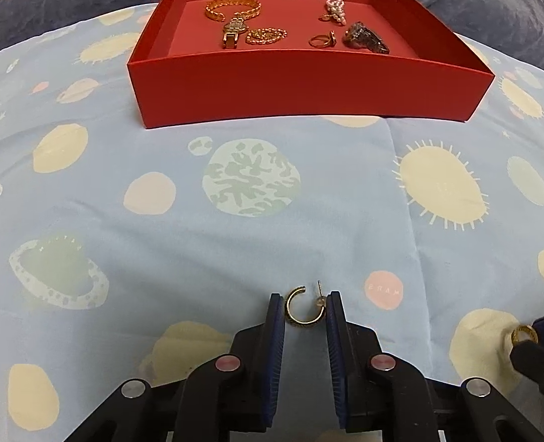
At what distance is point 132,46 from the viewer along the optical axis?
0.779ft

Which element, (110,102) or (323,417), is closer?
(323,417)

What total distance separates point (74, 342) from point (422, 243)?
0.593 feet

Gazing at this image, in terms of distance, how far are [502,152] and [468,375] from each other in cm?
18.0

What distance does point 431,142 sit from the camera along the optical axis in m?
0.19

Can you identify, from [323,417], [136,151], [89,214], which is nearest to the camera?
[323,417]

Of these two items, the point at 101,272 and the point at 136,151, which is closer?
the point at 101,272

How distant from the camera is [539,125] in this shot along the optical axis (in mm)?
225

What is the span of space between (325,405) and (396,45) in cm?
30.9

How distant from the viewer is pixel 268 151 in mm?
173

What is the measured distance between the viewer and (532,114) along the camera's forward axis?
0.771ft

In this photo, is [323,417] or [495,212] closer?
[323,417]

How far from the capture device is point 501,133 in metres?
0.21

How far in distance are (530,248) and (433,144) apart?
9.9 centimetres

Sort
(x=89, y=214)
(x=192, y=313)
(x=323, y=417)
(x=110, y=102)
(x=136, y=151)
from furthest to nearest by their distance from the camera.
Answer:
1. (x=110, y=102)
2. (x=136, y=151)
3. (x=89, y=214)
4. (x=192, y=313)
5. (x=323, y=417)

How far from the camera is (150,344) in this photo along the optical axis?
118 mm

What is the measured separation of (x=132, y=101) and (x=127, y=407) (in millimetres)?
195

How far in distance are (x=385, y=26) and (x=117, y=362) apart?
378mm

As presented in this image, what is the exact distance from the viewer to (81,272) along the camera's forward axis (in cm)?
13.1

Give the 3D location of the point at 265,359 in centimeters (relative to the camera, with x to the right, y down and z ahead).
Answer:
(-0.2, 3.9, 8.2)

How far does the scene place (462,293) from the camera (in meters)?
0.14

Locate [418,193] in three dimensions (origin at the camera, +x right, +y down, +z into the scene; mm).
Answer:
(85, -16, 166)

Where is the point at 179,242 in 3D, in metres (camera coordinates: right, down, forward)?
(-0.044, 0.010, 0.143)
